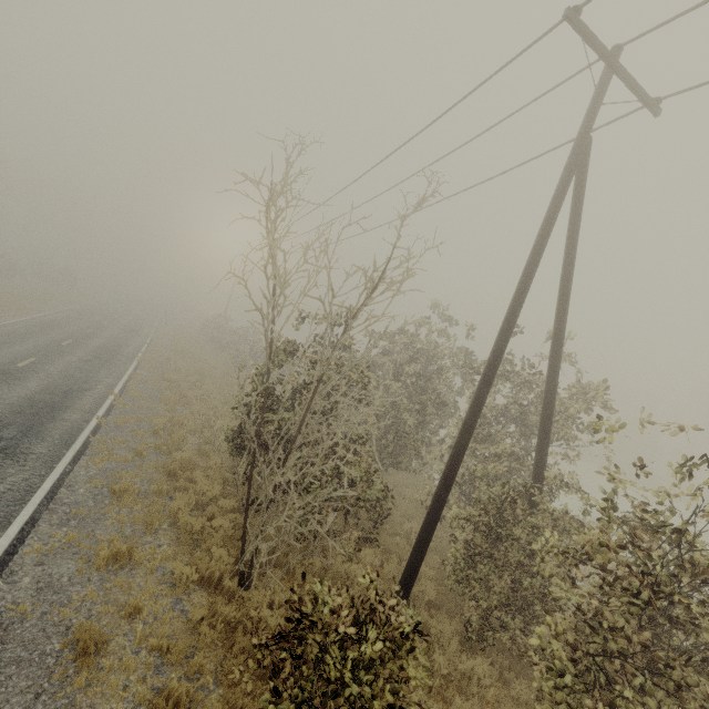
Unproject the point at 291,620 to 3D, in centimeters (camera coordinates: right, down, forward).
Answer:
(-70, 296, 394)

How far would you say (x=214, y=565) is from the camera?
720cm

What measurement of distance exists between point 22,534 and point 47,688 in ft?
10.8

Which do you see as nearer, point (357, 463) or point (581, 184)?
point (581, 184)

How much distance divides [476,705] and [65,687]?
6.34m

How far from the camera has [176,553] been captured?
7.64 m

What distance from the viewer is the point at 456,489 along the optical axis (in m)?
11.0

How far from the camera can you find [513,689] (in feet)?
22.8

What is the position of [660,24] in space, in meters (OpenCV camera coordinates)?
(5.24, -5.63, 6.06)

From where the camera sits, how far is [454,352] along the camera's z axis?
14.2 m

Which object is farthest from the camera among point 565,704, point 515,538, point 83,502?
point 83,502

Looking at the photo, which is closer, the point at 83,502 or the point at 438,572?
the point at 83,502

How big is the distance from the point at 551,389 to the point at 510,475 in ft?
15.6

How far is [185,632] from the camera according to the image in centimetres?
598

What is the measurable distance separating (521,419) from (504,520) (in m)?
4.34

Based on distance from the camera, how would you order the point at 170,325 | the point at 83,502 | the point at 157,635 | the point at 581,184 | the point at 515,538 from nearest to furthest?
the point at 157,635 → the point at 581,184 → the point at 515,538 → the point at 83,502 → the point at 170,325

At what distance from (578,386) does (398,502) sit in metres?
7.47

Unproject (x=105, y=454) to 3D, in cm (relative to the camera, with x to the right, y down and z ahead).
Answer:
(-744, 300, 1061)

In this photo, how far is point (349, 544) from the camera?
9.44 metres

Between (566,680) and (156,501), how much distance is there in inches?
355

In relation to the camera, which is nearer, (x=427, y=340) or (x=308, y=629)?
(x=308, y=629)

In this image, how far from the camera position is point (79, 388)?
14.5 metres

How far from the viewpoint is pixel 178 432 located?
40.0ft
